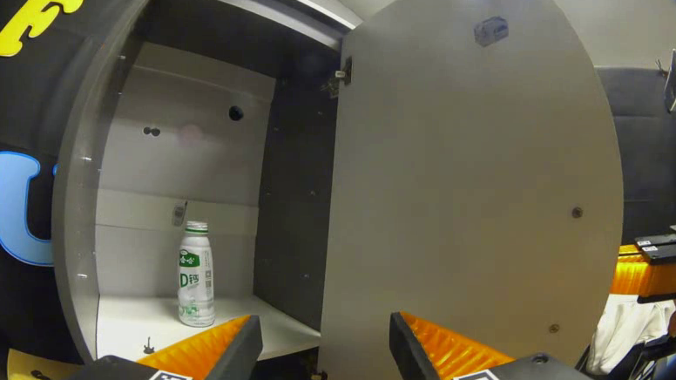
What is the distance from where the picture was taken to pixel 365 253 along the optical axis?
363mm

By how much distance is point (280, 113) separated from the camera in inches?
23.68

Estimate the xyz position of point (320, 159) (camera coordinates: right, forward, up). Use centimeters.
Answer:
(-3.0, 47.2, 6.0)

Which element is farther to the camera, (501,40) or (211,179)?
(211,179)

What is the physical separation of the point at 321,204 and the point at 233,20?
389 millimetres

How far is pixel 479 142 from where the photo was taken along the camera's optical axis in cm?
26.3

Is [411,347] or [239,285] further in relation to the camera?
[239,285]

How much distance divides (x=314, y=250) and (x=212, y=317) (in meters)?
0.23

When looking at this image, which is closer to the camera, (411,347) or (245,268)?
(411,347)

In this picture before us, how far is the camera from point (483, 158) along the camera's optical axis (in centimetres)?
25.9

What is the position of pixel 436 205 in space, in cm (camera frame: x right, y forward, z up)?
(10.9, 29.6, -1.9)

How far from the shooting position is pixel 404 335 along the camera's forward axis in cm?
11.8

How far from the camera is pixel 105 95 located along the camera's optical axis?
0.816 ft

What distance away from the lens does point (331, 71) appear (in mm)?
476

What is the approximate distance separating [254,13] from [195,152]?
34.7 centimetres

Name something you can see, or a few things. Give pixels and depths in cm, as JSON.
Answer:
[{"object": "bottle", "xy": [196, 274], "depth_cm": 38.7}, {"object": "cabinet door", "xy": [467, 216], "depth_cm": 26.6}]

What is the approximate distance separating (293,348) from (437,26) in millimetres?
570

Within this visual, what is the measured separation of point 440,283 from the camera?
0.905ft
